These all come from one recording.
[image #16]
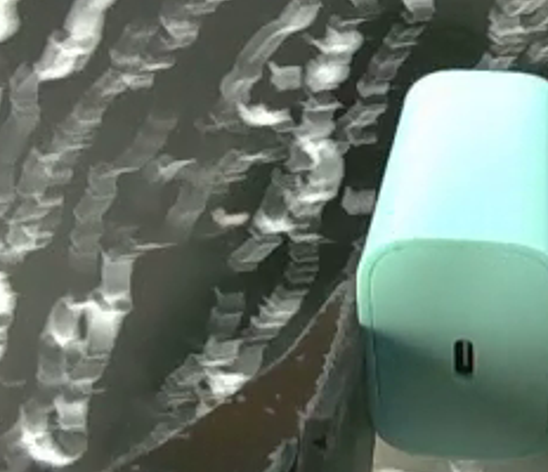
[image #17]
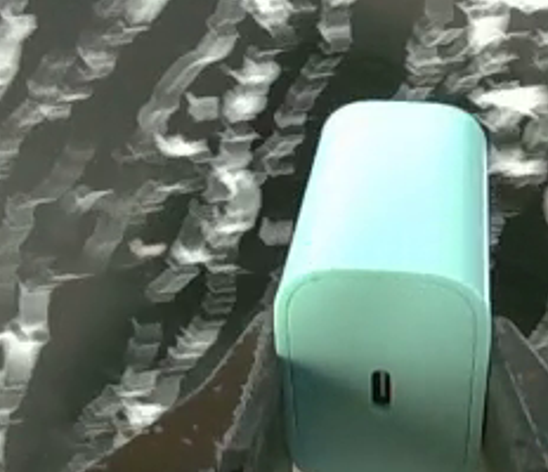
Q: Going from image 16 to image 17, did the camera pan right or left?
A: right
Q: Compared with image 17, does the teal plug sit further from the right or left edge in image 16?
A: left
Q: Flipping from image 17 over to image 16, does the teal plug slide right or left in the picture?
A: right
